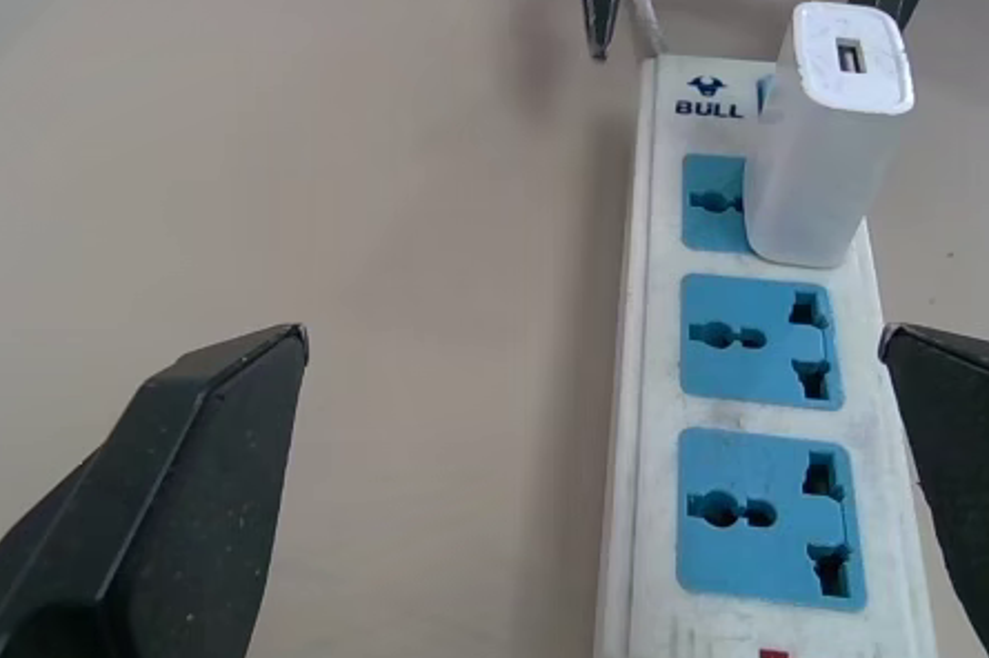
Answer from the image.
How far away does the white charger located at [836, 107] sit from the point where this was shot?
approx. 166 mm

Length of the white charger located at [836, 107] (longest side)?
approx. 57 mm

